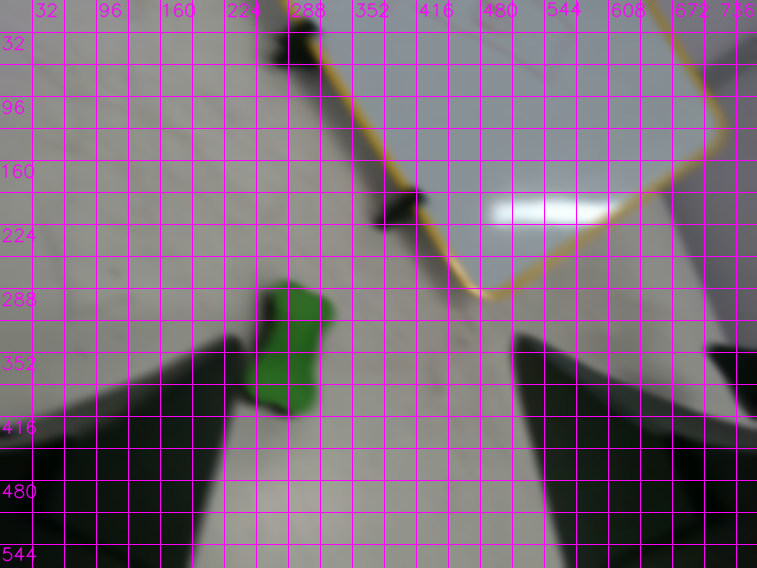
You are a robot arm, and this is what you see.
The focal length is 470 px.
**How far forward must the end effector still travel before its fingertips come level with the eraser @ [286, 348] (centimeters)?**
5.1 cm.

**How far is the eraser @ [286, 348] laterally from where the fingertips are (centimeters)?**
4.9 cm left.

